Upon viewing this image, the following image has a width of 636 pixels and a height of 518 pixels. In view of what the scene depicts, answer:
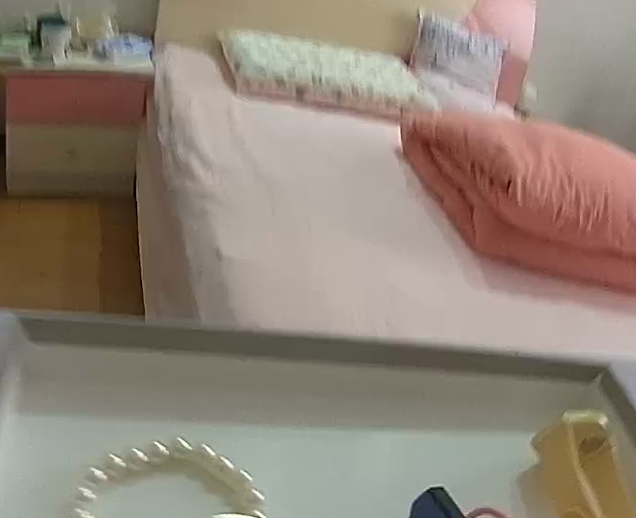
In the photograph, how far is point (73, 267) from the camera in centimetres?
145.5

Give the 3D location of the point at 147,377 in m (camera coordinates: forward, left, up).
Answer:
(0.231, 0.072, -0.049)

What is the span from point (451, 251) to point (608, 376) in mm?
856

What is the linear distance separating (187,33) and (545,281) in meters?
1.39

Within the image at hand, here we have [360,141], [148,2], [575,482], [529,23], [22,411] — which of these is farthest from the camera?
[529,23]

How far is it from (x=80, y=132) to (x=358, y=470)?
166.7 cm

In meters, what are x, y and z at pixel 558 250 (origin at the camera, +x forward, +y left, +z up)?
(1.177, -0.528, 0.034)

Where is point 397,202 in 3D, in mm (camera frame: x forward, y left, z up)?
(1272, -178, 127)

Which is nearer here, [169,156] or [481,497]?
[481,497]

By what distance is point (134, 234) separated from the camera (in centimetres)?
166.1

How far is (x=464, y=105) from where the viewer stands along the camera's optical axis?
191.2cm

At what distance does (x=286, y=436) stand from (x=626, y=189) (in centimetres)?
123.7

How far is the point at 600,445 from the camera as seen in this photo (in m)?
0.26

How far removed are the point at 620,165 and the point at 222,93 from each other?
3.512 feet

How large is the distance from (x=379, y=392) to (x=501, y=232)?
0.97 metres

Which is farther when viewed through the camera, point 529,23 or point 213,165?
point 529,23

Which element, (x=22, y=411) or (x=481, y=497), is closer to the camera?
(x=22, y=411)

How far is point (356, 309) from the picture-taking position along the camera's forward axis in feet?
2.94

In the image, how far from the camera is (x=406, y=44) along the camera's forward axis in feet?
6.82

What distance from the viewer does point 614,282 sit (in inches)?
49.14

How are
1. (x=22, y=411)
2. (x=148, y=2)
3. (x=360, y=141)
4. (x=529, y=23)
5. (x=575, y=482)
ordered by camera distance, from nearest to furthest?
(x=22, y=411) → (x=575, y=482) → (x=360, y=141) → (x=148, y=2) → (x=529, y=23)

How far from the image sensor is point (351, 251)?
1033 millimetres

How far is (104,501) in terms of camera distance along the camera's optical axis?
184mm
